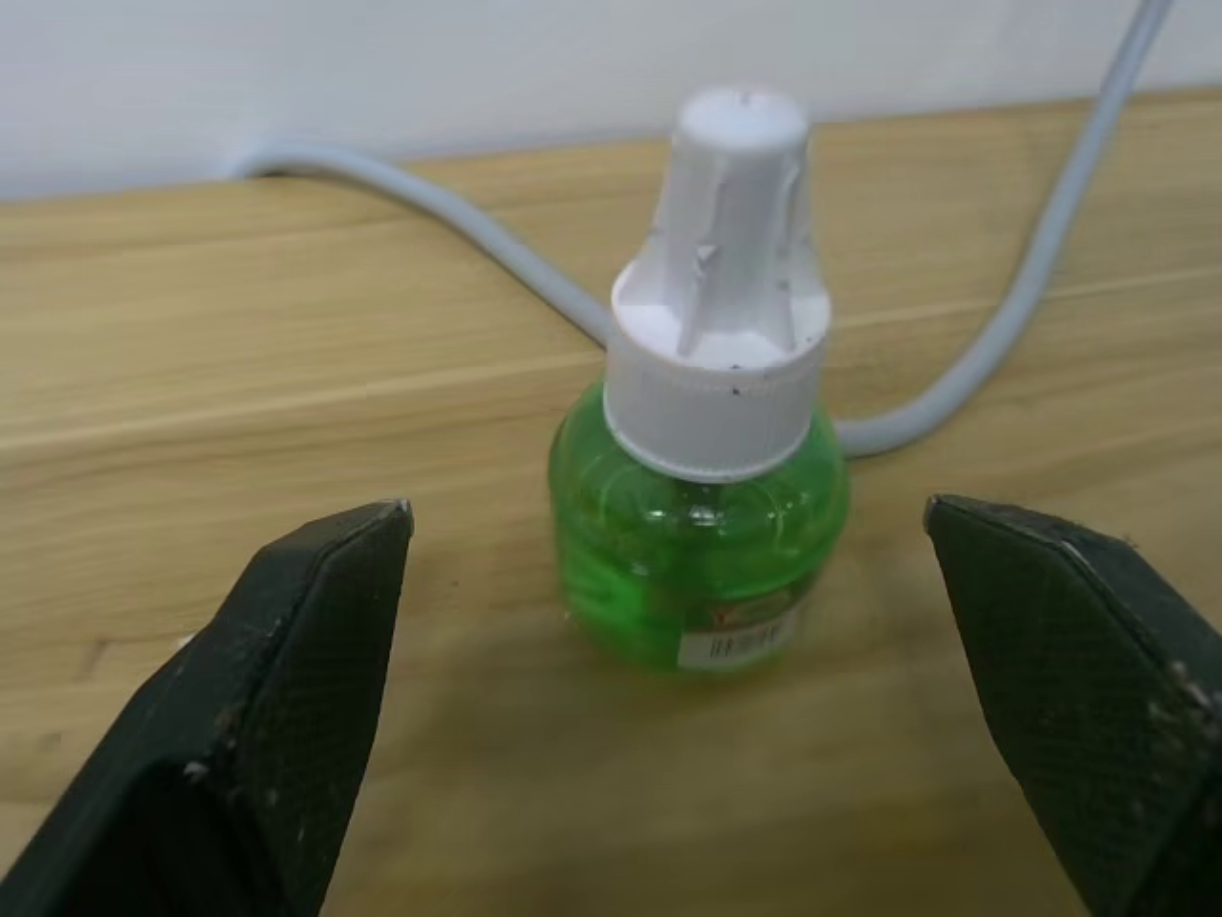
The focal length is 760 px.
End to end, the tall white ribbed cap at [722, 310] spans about 3.9cm.
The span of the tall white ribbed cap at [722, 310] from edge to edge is 2.1cm.
